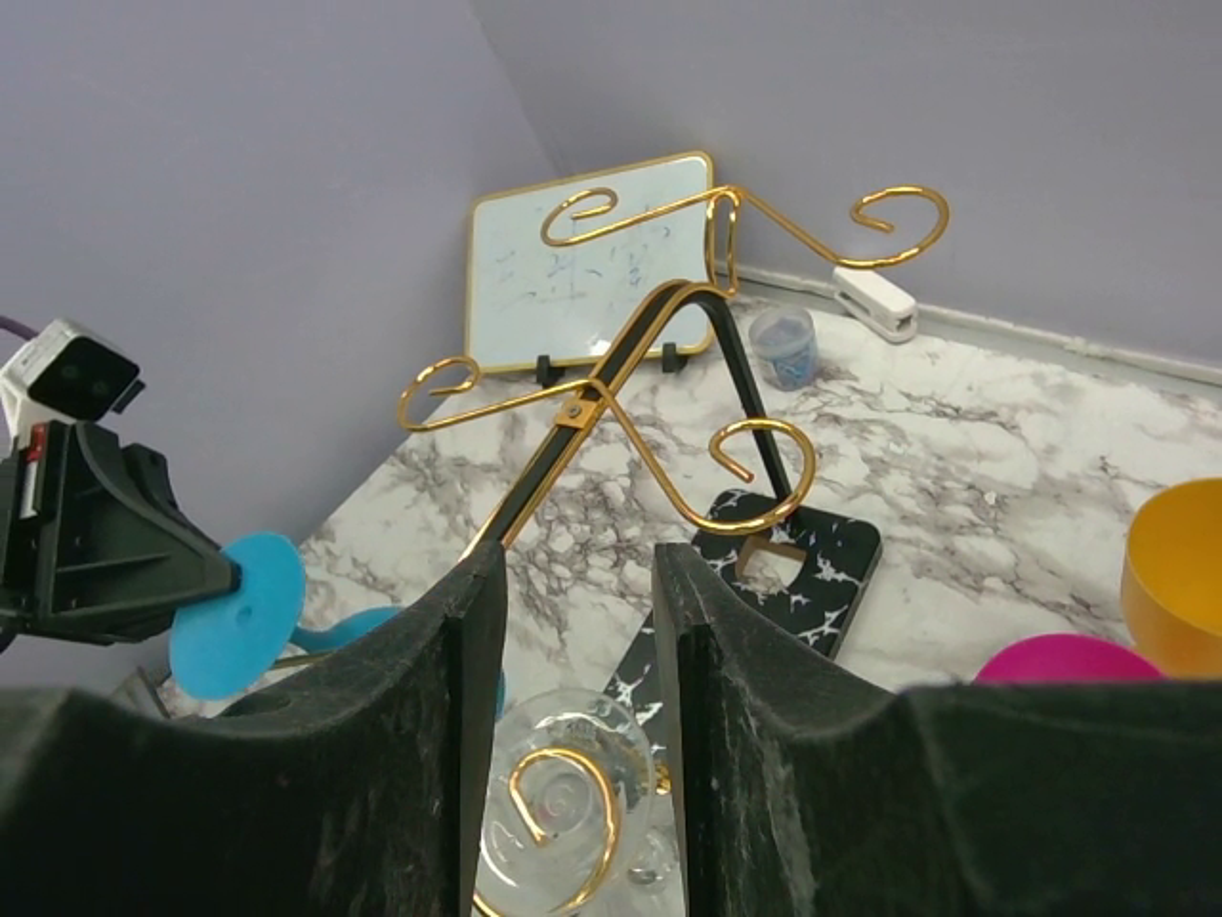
In the real world, how wide is the white clip?
Answer: 1.7 inches
closest to cam between the gold hook at (562, 243) and the white clip?
Answer: The white clip
what depth is the bowl at (1173, 558) at
Answer: 13.9 inches
